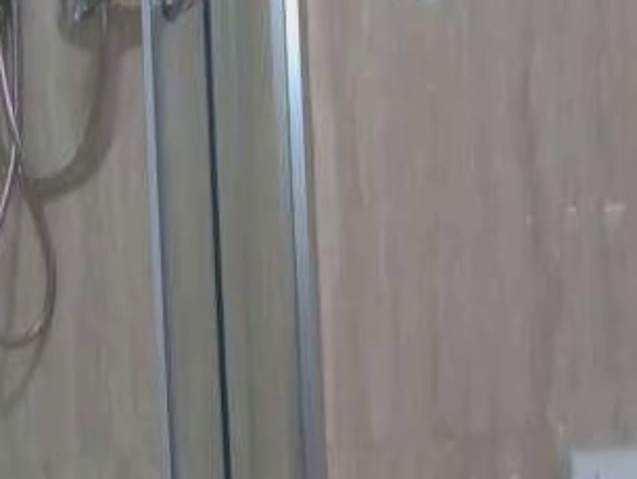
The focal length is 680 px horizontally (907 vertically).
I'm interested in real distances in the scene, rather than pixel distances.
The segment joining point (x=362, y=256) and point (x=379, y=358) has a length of 11.5 centimetres.
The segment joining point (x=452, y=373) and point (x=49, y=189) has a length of 66.1 centimetres.
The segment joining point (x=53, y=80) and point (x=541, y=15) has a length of 75.8 centimetres.
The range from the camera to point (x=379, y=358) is 97.4 centimetres.
